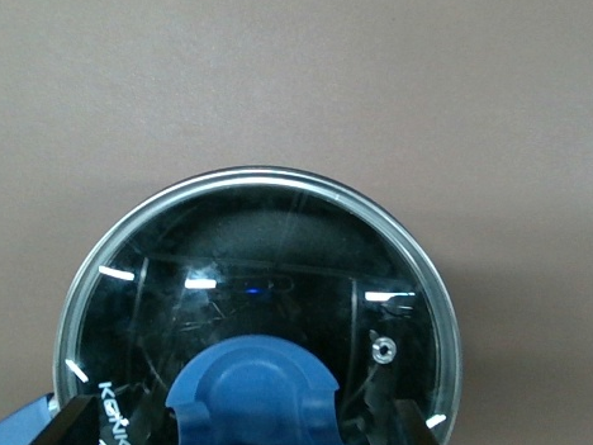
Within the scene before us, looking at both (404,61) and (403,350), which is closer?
(403,350)

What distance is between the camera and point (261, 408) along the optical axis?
16.0 centimetres

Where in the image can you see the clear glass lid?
(256, 337)

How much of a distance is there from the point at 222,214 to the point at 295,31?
135 millimetres

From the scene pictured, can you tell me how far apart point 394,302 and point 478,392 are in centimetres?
14.4

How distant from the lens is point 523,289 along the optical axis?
0.977 feet

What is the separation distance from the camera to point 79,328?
0.202 metres

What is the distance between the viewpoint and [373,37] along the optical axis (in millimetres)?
280

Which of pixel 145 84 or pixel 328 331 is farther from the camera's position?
pixel 145 84

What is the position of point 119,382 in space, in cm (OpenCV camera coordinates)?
(-7.3, 6.6, 19.8)

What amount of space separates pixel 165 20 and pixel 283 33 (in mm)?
67

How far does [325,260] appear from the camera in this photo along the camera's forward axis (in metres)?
0.199

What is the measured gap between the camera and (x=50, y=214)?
0.280m

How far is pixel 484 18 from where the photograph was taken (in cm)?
28.2

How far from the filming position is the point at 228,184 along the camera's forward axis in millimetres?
194

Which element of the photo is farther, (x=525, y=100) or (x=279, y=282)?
(x=525, y=100)

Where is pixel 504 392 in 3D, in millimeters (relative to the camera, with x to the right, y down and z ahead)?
(127, 104, 303)

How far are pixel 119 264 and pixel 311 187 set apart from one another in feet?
0.278
